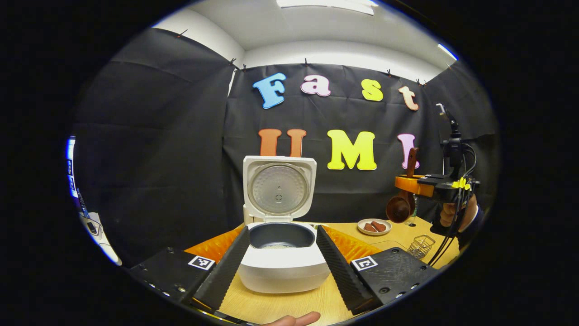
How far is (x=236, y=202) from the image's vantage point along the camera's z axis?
3.023 ft

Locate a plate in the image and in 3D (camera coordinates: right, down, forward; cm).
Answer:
(374, 226), at (47.0, 37.7, 62.3)

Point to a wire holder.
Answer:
(420, 246)

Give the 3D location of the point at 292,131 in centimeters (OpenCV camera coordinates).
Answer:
(2.5, -25.8, 93.8)

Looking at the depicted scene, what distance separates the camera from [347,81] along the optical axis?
34.76 inches

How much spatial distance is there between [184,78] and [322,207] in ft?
4.201

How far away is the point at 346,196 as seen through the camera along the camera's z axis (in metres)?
0.864

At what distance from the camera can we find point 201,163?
2.446ft

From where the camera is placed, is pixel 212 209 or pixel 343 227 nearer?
pixel 343 227

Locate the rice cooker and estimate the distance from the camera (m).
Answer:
[280, 253], 0.226 m

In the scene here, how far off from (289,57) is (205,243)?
1489 mm

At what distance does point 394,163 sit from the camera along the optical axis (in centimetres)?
80.8

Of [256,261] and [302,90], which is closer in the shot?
[256,261]

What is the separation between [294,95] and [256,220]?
3.088 ft

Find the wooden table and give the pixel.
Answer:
[280, 303]

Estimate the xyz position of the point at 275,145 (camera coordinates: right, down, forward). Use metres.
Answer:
(-0.092, -0.157, 0.938)

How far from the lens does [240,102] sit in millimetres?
937

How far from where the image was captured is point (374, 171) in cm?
84.4

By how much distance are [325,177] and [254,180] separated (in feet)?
1.888

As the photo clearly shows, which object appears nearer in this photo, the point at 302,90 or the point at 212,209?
the point at 212,209

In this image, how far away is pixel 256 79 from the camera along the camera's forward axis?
0.943 m
